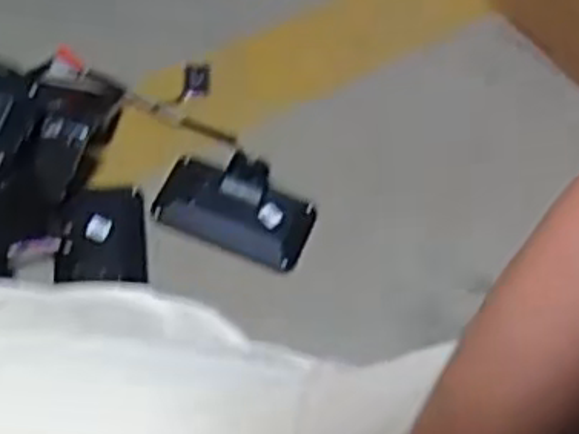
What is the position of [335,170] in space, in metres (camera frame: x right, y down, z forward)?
(0.049, -0.050, 0.992)

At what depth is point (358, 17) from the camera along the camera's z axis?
1280mm

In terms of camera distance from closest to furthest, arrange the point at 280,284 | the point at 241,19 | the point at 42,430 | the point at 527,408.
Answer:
1. the point at 527,408
2. the point at 42,430
3. the point at 280,284
4. the point at 241,19

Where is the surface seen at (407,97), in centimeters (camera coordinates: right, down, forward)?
(13.1, -13.5, 102.9)

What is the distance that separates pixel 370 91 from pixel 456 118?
3.94 inches

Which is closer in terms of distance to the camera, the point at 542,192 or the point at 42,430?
the point at 42,430

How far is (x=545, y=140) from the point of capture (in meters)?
1.019

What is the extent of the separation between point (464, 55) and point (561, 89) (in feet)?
0.378

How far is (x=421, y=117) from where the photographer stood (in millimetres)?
1026

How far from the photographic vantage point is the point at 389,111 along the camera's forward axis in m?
1.022

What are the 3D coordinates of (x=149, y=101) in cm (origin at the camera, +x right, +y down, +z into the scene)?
(-16.5, -13.6, 106.1)

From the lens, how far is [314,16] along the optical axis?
126.3cm

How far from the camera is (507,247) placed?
992 mm

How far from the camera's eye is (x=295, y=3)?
54.28 inches

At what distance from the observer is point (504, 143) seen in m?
1.017

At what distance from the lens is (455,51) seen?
3.542 ft

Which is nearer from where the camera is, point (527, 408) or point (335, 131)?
point (527, 408)

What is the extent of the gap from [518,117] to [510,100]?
24 mm

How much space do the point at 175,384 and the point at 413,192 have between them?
2.031ft

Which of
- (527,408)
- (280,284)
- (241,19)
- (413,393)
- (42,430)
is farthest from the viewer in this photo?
(241,19)

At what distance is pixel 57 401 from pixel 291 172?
607 millimetres

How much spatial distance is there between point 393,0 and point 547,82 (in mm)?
308
